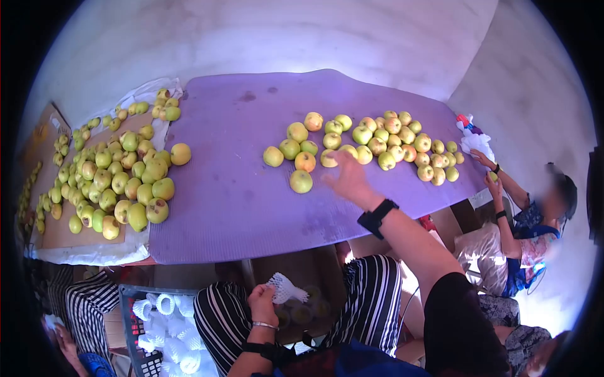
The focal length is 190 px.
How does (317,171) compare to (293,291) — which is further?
(317,171)

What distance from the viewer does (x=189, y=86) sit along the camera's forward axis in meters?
0.68

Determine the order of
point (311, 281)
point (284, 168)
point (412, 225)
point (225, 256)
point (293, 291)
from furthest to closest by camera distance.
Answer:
point (311, 281) → point (284, 168) → point (293, 291) → point (225, 256) → point (412, 225)

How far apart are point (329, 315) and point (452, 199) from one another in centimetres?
68.5

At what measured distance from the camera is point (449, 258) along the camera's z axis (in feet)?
0.76

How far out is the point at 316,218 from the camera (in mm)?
465

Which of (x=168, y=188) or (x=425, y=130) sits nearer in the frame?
(x=168, y=188)

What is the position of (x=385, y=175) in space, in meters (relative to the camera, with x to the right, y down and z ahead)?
(0.250, -0.064, 0.586)

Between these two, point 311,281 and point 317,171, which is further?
point 311,281

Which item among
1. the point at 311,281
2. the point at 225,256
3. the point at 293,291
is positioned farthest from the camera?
the point at 311,281

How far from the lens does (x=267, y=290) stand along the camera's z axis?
1.243ft

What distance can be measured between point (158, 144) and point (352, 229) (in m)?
0.66

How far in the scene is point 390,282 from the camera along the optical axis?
1.267 ft

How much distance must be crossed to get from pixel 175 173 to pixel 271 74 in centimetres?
66.3

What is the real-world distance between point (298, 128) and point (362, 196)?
306mm

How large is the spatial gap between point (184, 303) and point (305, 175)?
0.52m

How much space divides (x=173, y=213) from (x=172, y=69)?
67.0 cm

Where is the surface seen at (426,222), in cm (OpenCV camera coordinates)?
(70.5, 16.2, 98.8)

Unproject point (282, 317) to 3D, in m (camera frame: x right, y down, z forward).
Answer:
(-0.098, 0.472, 0.630)

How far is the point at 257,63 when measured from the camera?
72.6cm

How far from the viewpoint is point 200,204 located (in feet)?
1.40

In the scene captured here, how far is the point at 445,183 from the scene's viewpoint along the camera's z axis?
2.130 ft

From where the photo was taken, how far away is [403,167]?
616mm
